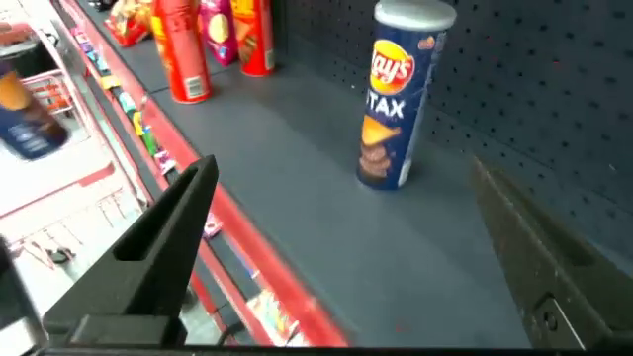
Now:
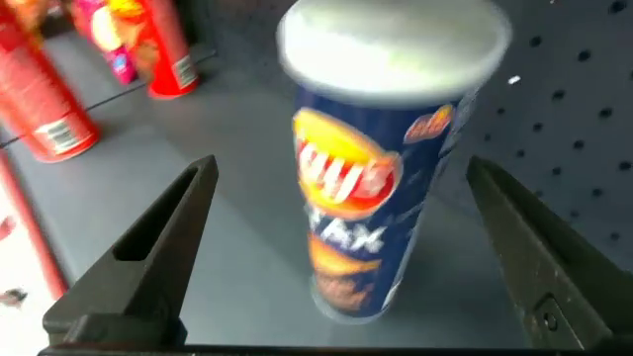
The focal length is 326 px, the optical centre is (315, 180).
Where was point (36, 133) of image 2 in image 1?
[183, 81]
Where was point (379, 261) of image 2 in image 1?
[399, 129]
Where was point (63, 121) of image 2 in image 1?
[198, 78]
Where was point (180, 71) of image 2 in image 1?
[268, 58]
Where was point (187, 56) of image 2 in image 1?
[272, 50]
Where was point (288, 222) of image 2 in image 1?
[339, 148]
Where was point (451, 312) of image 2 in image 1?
[440, 198]
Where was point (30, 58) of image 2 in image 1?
[194, 35]
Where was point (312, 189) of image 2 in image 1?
[375, 80]
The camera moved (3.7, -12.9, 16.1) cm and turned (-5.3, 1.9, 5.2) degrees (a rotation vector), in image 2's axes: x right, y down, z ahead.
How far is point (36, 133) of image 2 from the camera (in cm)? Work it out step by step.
In image 1: (183, 81)
Lens distortion: small
With the camera's turn undone = (183, 81) rotated by (5.3, -1.9, -5.2) degrees = (155, 59)
Disparity in x = 155 - 36 = 119 px
Pixels from centre = 155 - 315 = -160 px
Depth = (focal length * move right - pixels from centre * move ahead) / disparity = (326 * 3.7 - (-160) * 16.1) / 119 = (1206.2 - (-2576)) / 119 = 3782.2 / 119 = 31.8 cm
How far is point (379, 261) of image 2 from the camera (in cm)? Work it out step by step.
In image 1: (399, 129)
Lens distortion: small
With the camera's turn undone = (399, 129) rotated by (5.3, -1.9, -5.2) degrees = (383, 91)
Disparity in y = 91 - 261 = -170 px
Pixels from centre = 91 - 180 = -89 px
Depth = (focal length * move down - pixels from centre * move ahead) / disparity = (326 * (-12.9) - (-89) * 16.1) / (-170) = (-4205.4 - (-1432.9)) / (-170) = -2772.5 / (-170) = 16.3 cm
